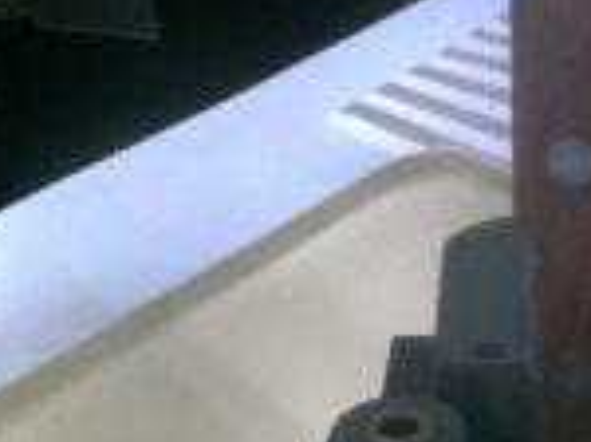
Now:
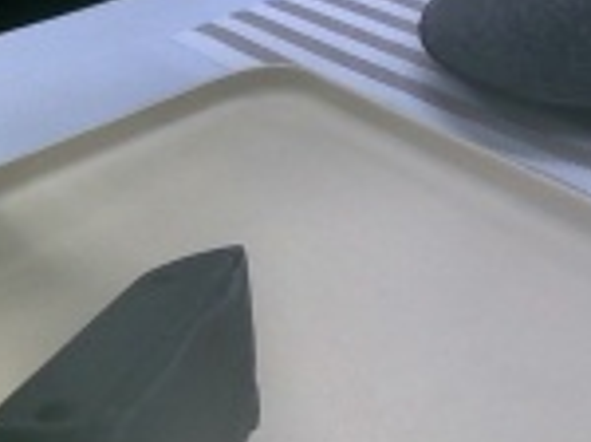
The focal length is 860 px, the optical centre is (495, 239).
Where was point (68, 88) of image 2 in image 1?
[228, 191]
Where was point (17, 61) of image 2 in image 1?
[177, 164]
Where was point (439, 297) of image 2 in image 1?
out of view
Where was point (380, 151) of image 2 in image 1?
hidden
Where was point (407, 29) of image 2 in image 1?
hidden
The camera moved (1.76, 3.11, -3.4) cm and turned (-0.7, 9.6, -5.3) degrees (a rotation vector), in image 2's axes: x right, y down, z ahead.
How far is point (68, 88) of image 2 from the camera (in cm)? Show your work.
Same point in image 1: (228, 191)
Lens distortion: small
Without the rotation = (228, 191) rotated by (0.7, -9.6, 5.3) degrees = (66, 144)
Shift in y = 144 - 88 = 56 px
Pixels from centre = 144 - 239 = -95 px
Depth = (focal length * move down - pixels from centre * move ahead) / shift = (860 * 3.11 - (-95) * (-3.4)) / 56 = (2674.6 - 323) / 56 = 2351.6 / 56 = 42.0 cm
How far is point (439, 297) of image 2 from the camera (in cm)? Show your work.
Same point in image 1: out of view, so can't triangulate
Depth: about 25.9 cm
